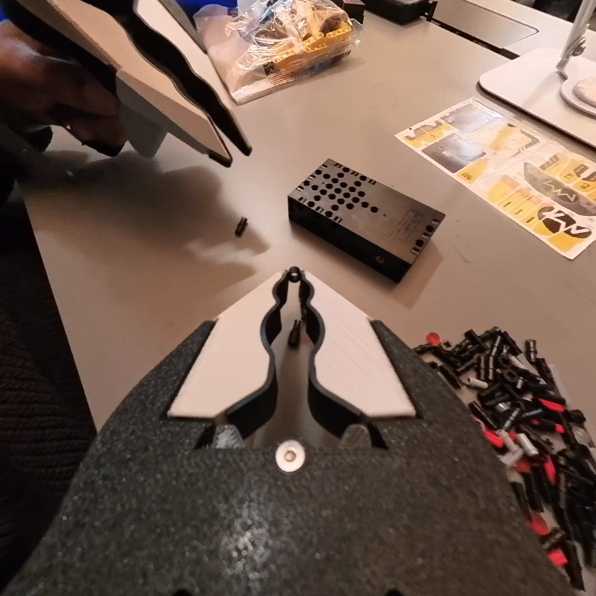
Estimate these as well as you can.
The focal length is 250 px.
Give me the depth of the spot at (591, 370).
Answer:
15.9 cm
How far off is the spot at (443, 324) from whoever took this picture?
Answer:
17.2 cm
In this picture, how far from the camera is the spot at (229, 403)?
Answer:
6.6 cm
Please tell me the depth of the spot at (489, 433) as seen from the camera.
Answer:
13.7 cm
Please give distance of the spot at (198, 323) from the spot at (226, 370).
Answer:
10.7 cm
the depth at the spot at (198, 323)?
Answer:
17.2 cm
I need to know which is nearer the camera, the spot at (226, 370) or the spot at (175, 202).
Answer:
the spot at (226, 370)
